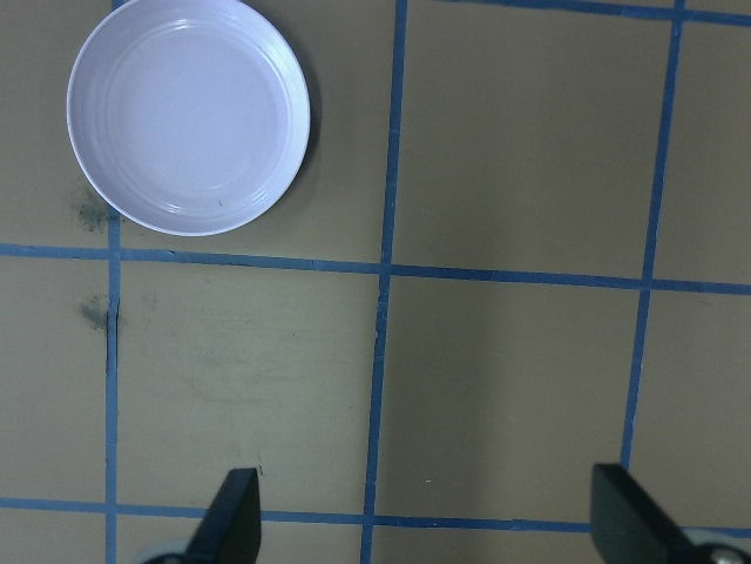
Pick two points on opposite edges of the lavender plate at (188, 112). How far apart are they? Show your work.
Physical size ≈ 19.8 cm
Edges: (67, 118), (310, 118)
Size in the image = 310 - 67 = 243 px
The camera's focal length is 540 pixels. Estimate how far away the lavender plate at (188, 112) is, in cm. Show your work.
Distance from the camera = focal length × physical size / size in the image = 540 × 19.8 / 243 = 44.0 cm
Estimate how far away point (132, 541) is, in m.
0.51
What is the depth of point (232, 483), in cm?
13.4
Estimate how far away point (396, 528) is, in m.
0.52
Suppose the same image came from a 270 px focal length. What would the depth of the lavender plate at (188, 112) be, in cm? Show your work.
Distance from the camera = focal length × physical size / size in the image = 270 × 19.8 / 243 = 22.0 cm
